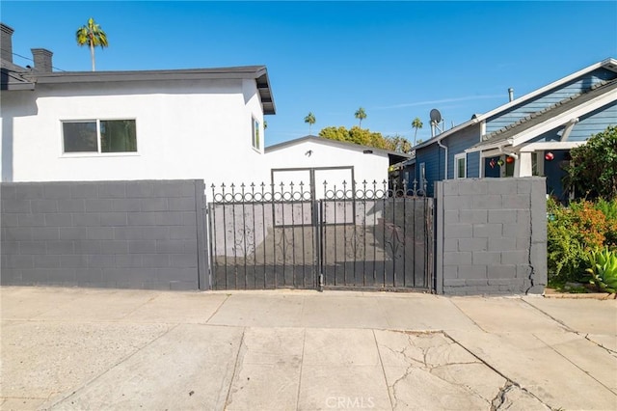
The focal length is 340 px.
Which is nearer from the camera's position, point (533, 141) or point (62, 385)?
point (62, 385)

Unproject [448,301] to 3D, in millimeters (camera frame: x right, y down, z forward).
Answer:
(2178, 1489, 5250)

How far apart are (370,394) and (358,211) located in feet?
31.0

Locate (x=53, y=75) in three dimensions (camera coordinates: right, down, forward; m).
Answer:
(-5.99, -3.05, 7.94)

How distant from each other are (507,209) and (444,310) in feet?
6.42

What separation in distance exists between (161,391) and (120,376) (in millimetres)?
499

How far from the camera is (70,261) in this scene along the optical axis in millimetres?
5863

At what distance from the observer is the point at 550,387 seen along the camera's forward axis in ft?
10.0

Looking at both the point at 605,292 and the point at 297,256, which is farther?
the point at 297,256

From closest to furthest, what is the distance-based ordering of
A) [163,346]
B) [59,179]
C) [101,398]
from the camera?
[101,398] → [163,346] → [59,179]

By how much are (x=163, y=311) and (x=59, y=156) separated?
607cm

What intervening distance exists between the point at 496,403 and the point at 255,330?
8.47ft

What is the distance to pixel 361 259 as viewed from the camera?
23.5ft

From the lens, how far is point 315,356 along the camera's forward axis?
3.56 m

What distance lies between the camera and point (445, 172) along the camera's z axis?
48.6 ft

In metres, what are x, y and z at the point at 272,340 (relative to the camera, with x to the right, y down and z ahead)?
(-0.42, 1.56, 3.92)

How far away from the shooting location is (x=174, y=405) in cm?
280

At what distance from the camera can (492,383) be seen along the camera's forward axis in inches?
123

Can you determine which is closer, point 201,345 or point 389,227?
point 201,345

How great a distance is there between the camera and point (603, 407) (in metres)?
2.78

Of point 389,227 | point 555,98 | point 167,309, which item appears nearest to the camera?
point 167,309

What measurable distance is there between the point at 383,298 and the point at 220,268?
302cm

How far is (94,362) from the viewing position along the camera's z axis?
3412mm
